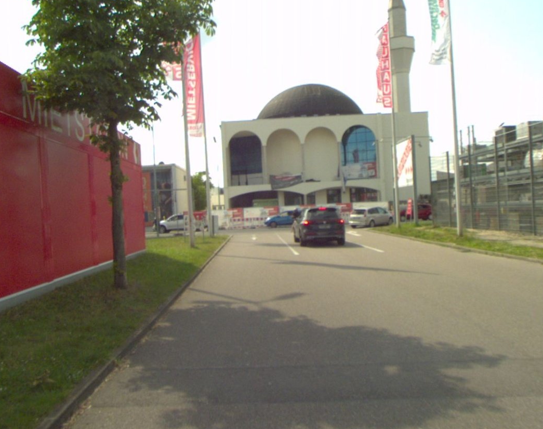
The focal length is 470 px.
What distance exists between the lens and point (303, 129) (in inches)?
2089

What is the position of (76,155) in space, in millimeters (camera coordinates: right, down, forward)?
(-4051, -1236, 9645)

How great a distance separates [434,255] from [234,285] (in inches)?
286

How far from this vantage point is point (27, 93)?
6.57 metres

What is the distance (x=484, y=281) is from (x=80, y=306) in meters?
7.76

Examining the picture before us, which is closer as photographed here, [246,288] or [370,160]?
[246,288]

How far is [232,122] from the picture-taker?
52.9 metres

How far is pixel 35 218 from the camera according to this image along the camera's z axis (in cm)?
773

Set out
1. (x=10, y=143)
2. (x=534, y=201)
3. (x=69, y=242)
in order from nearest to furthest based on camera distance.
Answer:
(x=10, y=143) → (x=69, y=242) → (x=534, y=201)

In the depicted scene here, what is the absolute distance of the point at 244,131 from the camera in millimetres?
55379

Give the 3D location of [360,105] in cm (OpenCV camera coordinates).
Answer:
(1081, -1339, 5855)

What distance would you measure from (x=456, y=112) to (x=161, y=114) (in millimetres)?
14014

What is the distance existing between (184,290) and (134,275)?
176 centimetres

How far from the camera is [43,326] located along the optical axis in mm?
6257

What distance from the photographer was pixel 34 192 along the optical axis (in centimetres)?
771

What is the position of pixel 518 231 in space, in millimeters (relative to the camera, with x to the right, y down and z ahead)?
(10165, 691, 19912)

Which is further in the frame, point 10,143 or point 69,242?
point 69,242

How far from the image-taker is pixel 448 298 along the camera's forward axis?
8.29 meters

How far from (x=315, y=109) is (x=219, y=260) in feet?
136

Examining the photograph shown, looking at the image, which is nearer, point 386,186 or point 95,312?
point 95,312

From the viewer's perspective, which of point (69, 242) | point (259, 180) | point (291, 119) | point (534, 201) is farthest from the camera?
point (259, 180)

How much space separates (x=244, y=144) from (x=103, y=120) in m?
51.7

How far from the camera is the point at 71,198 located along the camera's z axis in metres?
9.29
